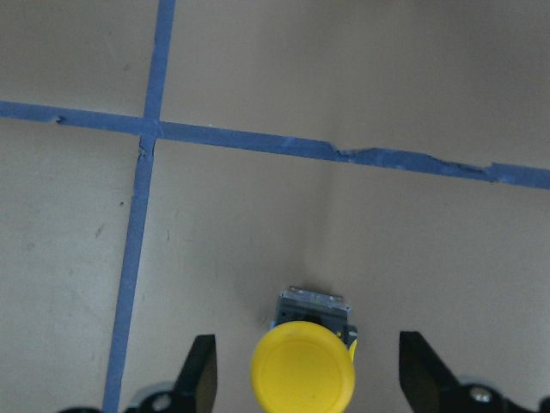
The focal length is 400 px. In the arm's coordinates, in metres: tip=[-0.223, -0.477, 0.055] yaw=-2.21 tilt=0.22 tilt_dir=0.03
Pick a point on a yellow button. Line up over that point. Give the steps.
Yellow button: at (302, 372)
Where the gripper would land: (306, 350)
Offset right in the picture: about -0.001 m
Offset up in the picture: about -0.004 m
Picture right, in the arm's axes = (cos(yaw), sin(yaw)) = (cos(-2.21), sin(-2.21)) = (-0.597, -0.803)
Picture up, in the arm's axes = (-sin(yaw), cos(yaw)) = (0.803, -0.597)
Move = offset right * picture right + offset up * picture up = -0.001 * (-0.597, -0.803) + (-0.004) * (0.803, -0.597) = (-0.003, 0.003) m
Target = tip + move = (-0.223, -0.477) + (-0.003, 0.003) = (-0.226, -0.474) m
Length of the move = sqrt((-0.003)^2 + 0.003^2) = 0.004 m
Already lined up (within 0.02 m)? 0.004 < 0.02, so yes
